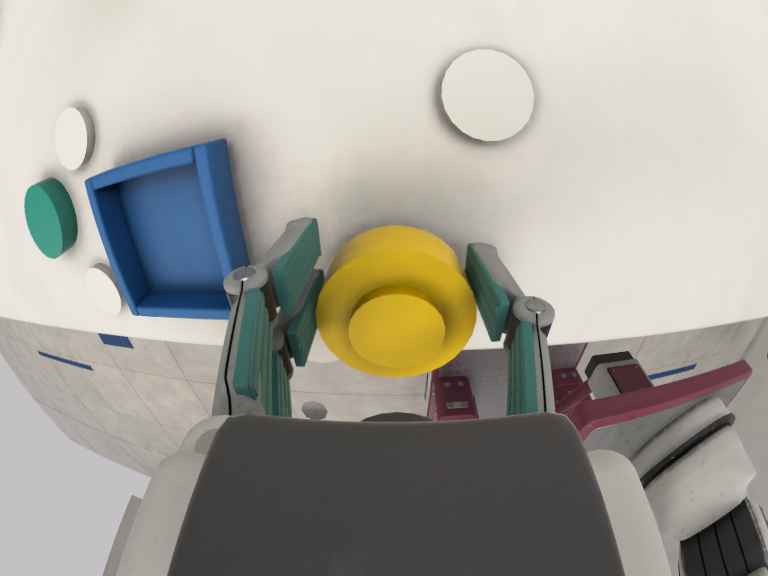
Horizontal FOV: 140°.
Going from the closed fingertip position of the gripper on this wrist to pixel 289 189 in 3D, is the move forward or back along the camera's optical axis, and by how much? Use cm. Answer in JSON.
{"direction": "forward", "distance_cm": 1.8}

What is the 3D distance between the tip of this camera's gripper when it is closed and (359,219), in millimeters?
44

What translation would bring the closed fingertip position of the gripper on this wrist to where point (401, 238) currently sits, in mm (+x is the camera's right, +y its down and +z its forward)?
(3, -15, -8)

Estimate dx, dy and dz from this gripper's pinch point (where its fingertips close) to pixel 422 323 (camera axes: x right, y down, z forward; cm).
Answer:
(1.1, 1.9, -0.8)

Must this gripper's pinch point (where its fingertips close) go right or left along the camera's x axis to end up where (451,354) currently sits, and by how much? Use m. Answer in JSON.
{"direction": "right", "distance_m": 0.027}

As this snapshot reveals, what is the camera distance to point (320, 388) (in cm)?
137.3

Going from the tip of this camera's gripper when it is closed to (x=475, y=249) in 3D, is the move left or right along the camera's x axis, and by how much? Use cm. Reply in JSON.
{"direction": "right", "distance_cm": 3.6}

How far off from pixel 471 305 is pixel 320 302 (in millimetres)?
63

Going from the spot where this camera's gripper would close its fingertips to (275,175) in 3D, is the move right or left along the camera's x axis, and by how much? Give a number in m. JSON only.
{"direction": "left", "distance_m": 0.060}

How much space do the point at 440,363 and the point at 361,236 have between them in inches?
2.78

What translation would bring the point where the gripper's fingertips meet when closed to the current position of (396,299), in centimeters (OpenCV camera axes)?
(0.0, 0.9, -1.4)

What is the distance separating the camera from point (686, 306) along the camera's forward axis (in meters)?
0.185

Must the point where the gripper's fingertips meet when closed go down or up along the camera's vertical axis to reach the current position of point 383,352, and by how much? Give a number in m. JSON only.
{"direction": "down", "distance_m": 0.032}

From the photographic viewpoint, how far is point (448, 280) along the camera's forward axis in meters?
0.122

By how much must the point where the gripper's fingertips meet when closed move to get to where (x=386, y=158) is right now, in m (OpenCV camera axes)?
(-0.003, -0.058, 0.010)

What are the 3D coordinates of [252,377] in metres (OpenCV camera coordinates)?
(-0.028, 0.019, 0.060)

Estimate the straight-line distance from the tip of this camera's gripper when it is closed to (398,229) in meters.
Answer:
0.021

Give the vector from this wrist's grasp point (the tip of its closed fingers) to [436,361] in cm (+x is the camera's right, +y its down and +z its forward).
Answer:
(2.1, 4.0, 1.4)

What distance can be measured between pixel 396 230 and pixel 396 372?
0.069 metres

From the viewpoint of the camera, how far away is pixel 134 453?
2.265m
